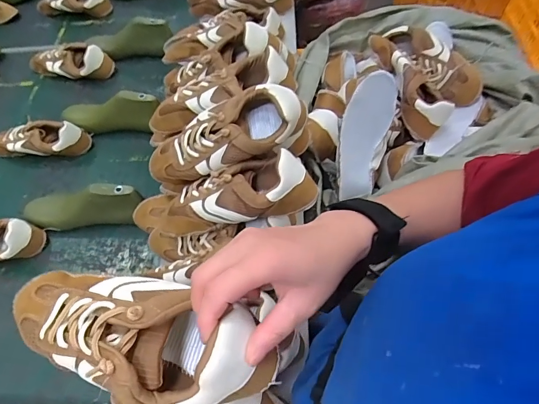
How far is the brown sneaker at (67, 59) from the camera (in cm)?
95.7
